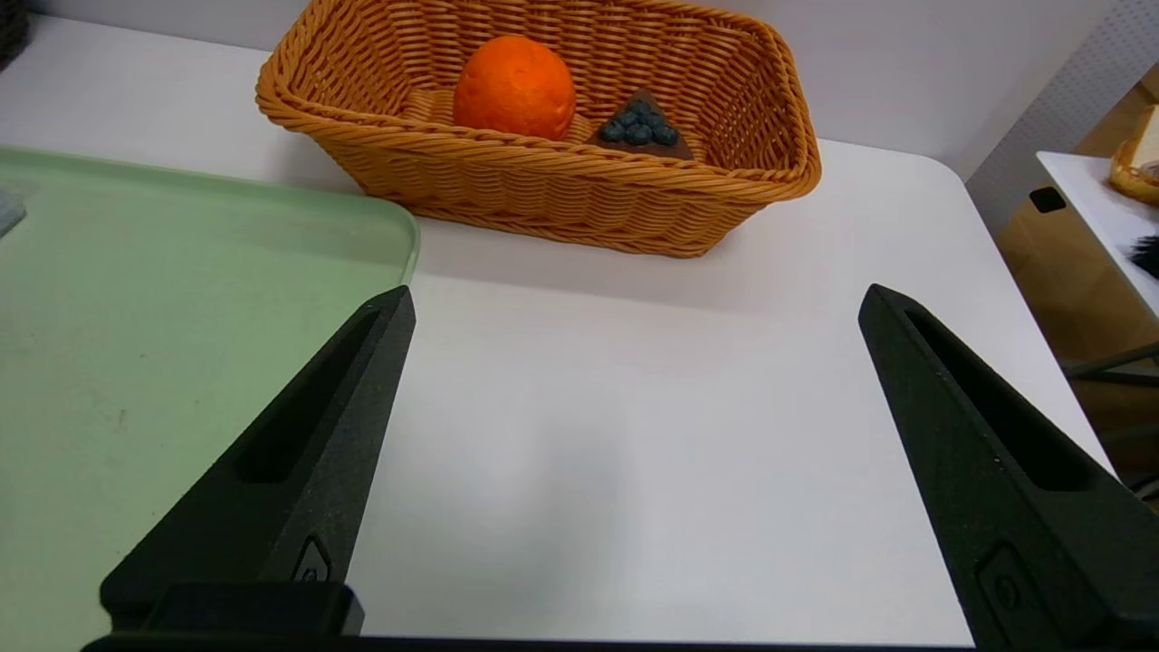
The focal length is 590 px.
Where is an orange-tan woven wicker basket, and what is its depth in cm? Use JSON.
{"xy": [359, 71], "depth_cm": 38.0}
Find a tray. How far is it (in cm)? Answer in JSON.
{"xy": [186, 277], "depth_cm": 32.0}
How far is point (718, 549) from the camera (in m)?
0.27
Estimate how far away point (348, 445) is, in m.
0.09
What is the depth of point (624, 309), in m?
0.35
